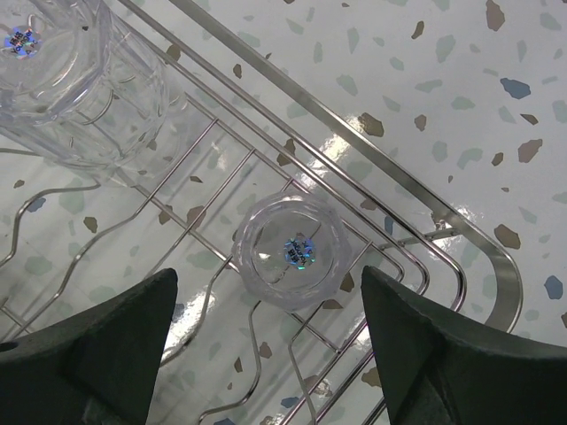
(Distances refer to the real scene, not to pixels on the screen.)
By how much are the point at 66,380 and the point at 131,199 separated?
0.182 metres

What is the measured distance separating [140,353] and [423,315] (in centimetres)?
8.6

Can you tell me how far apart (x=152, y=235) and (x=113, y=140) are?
0.288ft

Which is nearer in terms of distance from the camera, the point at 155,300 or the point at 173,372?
the point at 155,300

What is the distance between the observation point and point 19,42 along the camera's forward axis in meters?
0.123

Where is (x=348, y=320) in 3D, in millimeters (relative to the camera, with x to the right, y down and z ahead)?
(40, 71, 231)

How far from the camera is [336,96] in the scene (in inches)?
9.34

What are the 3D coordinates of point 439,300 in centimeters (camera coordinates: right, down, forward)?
(10.1, 5.7, 23.1)

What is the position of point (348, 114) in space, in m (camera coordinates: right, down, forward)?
(0.041, -0.069, 0.237)

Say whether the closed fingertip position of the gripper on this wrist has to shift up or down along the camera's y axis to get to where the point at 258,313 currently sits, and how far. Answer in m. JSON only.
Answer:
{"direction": "down", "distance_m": 0.042}

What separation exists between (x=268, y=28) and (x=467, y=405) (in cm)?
24.6

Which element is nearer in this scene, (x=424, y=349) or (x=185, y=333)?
(x=424, y=349)

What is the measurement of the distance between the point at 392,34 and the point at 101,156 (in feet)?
0.667

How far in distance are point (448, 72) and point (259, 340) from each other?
22.5 centimetres

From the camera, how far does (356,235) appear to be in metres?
0.233

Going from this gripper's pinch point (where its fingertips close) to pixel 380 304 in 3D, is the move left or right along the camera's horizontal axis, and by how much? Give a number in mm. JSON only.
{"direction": "right", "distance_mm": 40}

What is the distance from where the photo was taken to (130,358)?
0.329 ft

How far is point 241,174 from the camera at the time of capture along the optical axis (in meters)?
0.236

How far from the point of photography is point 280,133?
23.7cm

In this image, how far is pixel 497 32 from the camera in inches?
9.34

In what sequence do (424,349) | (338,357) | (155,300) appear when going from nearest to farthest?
(424,349) → (155,300) → (338,357)

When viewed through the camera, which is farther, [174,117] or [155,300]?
[174,117]

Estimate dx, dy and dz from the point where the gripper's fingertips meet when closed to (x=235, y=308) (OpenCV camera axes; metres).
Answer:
(-0.028, 0.038, 0.085)

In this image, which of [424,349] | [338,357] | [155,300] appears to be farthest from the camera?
[338,357]

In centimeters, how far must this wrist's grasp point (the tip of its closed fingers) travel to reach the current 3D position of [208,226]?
10.0

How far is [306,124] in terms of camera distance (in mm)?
237

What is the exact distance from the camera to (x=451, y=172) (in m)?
0.234
